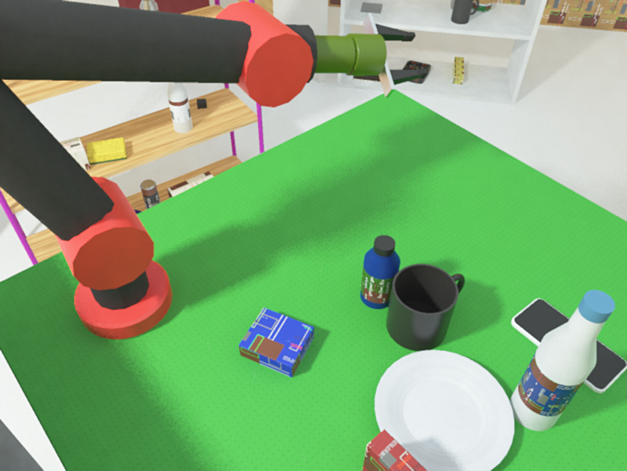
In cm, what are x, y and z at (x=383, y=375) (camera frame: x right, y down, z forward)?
(9.4, 18.7, 74.8)

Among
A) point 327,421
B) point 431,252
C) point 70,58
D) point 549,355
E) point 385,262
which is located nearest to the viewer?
point 70,58

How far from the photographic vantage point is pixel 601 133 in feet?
7.768

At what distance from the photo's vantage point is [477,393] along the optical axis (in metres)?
0.742

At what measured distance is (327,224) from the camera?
0.973m

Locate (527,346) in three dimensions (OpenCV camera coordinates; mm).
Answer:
(307, 159, 803)

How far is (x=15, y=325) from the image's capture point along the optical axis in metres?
0.819

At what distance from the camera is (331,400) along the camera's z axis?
742 mm

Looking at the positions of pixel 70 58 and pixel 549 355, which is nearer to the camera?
pixel 70 58

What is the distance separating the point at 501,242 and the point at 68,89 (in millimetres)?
1136

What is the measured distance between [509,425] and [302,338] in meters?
0.287

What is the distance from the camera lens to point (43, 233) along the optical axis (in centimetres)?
190.4

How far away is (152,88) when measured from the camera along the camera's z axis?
2.575 metres

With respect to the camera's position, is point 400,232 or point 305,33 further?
point 400,232

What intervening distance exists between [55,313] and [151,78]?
0.405 m

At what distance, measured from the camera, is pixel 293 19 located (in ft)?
8.320

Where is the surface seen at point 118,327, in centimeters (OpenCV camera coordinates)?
(-27.2, 12.9, 78.1)

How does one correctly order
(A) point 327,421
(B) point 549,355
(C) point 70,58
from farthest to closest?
(A) point 327,421 → (B) point 549,355 → (C) point 70,58

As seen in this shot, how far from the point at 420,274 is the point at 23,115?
1.767ft

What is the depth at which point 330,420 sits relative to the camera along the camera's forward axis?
72.3 cm

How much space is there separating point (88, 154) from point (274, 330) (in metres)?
1.144

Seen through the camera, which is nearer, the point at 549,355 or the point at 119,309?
the point at 549,355

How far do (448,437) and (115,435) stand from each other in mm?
420
